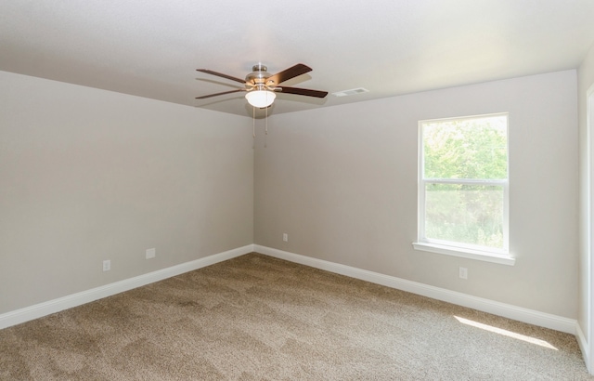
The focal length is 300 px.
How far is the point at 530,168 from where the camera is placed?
9.63 ft

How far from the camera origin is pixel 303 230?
4805mm

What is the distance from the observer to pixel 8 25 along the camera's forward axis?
1928 mm

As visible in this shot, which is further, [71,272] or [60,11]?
[71,272]

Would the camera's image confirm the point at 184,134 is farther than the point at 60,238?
Yes

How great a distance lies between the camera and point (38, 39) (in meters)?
2.13

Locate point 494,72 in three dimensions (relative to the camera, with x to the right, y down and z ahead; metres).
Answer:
(1.87, -1.12, 2.82)

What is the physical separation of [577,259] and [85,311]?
491 centimetres

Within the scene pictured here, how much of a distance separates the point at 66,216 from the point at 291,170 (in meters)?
3.01

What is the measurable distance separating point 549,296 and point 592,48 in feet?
7.21

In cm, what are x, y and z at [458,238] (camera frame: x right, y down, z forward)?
(188, 56, 347)

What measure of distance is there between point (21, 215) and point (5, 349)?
3.99 feet

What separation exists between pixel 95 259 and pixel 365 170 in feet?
11.6

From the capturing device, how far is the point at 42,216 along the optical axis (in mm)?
3084

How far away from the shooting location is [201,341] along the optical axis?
8.71 feet

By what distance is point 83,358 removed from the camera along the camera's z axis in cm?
240

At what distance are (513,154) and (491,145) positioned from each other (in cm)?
24

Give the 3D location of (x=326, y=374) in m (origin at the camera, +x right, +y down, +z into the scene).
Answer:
(0.22, 1.38, 2.24)

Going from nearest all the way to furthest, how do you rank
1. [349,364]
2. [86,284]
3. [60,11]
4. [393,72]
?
1. [60,11]
2. [349,364]
3. [393,72]
4. [86,284]

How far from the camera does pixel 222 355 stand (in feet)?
8.07

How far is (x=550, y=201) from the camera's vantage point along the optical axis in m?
2.85

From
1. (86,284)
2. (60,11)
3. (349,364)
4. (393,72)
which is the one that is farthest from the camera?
(86,284)

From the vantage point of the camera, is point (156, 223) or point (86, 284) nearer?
point (86, 284)
